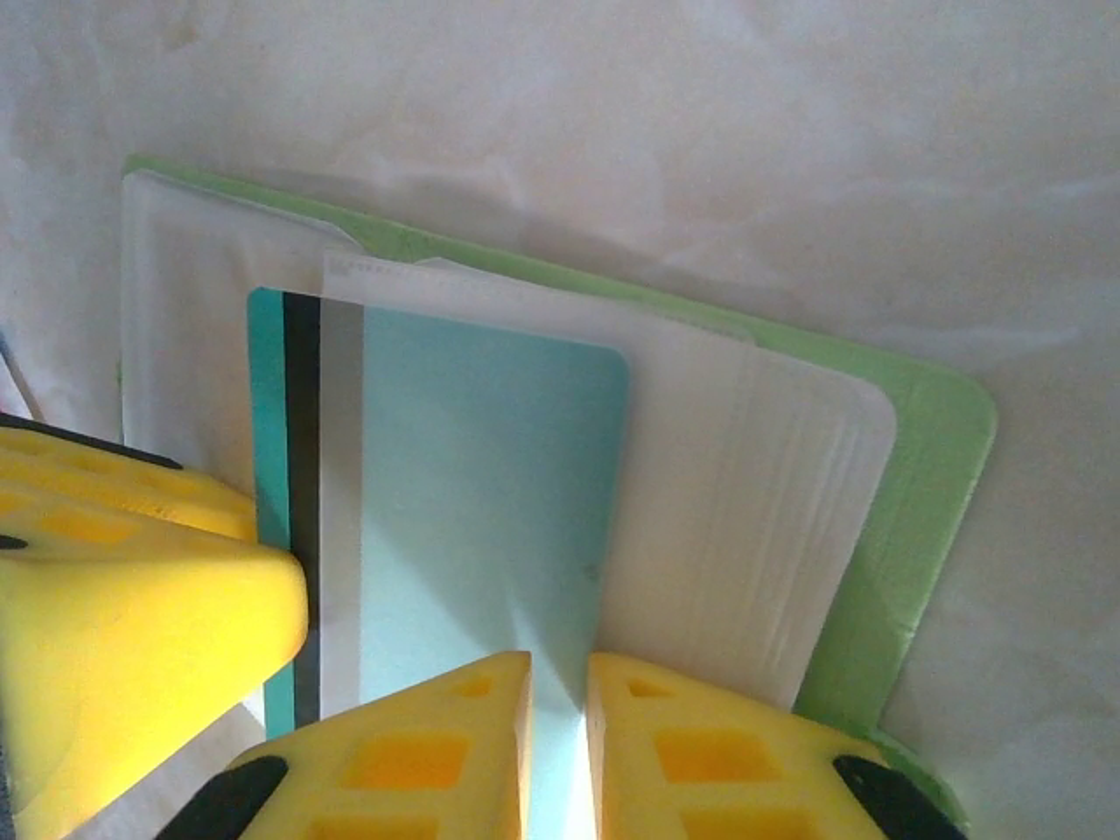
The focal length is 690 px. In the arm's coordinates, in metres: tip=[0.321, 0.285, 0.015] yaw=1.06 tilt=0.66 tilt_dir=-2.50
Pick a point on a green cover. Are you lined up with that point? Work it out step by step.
Green cover: at (928, 510)
Where the gripper would land, going straight down: (567, 685)
Error right in the picture ≈ 0.041 m
Error up in the picture ≈ 0.032 m
Picture right, in the arm's axes = (cos(yaw), sin(yaw)) = (cos(1.06), sin(1.06)) = (0.489, 0.872)
Picture up, in the arm's axes = (-sin(yaw), cos(yaw)) = (-0.872, 0.489)
Move = error right × picture right + error up × picture up = 0.041 × (0.489, 0.872) + 0.032 × (-0.872, 0.489) = (-0.008, 0.051) m
New position = tip + move = (0.321, 0.285) + (-0.008, 0.051) = (0.313, 0.336) m
Distance to move = √((-0.008)² + 0.051²) = 0.052 m
Lined up (within 0.02 m)? 0.052 ≥ 0.02, so no
